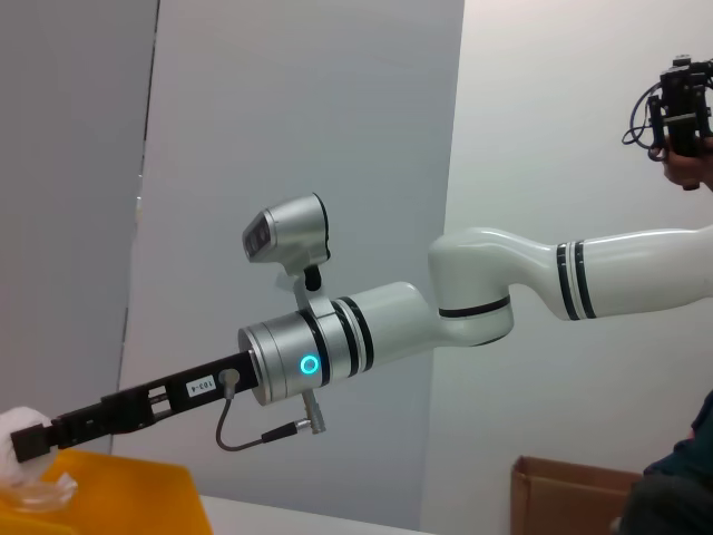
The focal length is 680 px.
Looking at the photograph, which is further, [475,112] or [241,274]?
[475,112]

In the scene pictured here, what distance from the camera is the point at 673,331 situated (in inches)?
110.20

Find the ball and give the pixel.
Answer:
[20, 419]

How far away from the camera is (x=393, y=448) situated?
87.4 centimetres

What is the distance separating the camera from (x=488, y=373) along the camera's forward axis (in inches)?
108.41

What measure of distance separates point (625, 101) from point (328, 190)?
2.039 m

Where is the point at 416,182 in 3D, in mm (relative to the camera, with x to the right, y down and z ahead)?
(88, -117, 899)

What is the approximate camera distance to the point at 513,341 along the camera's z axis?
108.89 inches

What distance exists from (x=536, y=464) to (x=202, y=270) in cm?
218.5

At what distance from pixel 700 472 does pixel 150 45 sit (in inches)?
76.61

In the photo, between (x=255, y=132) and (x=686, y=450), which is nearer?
(x=255, y=132)

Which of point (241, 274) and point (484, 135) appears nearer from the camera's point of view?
point (241, 274)

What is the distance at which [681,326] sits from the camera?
280.0cm

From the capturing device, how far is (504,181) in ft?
8.315

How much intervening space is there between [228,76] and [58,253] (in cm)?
33.0

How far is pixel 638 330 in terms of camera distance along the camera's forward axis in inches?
110.01

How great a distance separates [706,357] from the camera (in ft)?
9.178

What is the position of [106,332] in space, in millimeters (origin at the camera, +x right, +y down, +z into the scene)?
(-296, 76, 833)
